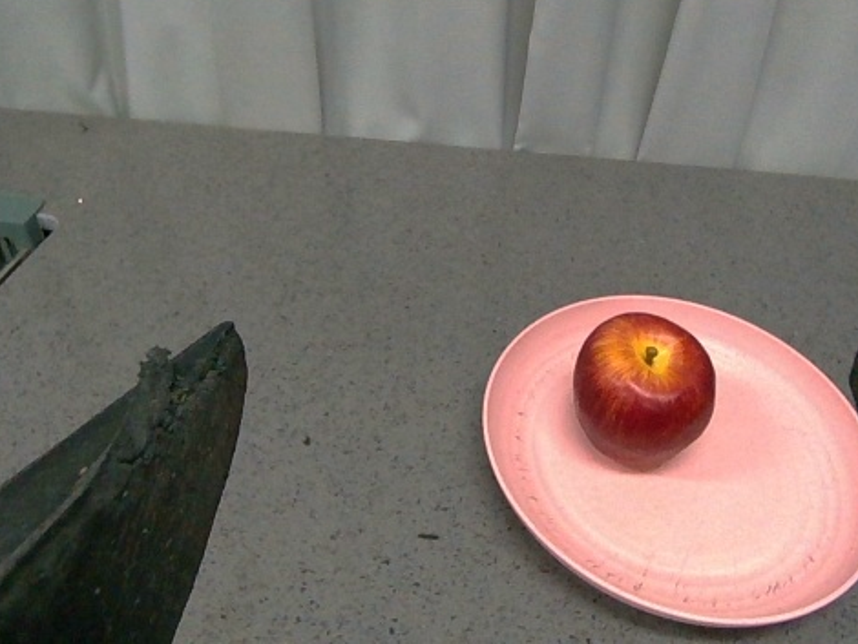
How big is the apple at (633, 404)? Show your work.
Physical span ≈ 8.3 cm
Edge pixels: (608, 457), (674, 324)
Apparent span = √((674 − 608)² + (457 − 324)²) = 148 px
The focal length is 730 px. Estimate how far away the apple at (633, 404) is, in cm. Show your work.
Depth = focal length × physical span / apparent span = 730 × 8.3 / 148 = 40.9 cm
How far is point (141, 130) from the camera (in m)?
0.75
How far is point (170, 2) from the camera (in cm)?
70.6
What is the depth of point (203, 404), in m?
0.08
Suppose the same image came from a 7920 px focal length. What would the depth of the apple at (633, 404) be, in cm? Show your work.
Depth = focal length × physical span / apparent span = 7920 × 8.3 / 148 = 444.2 cm
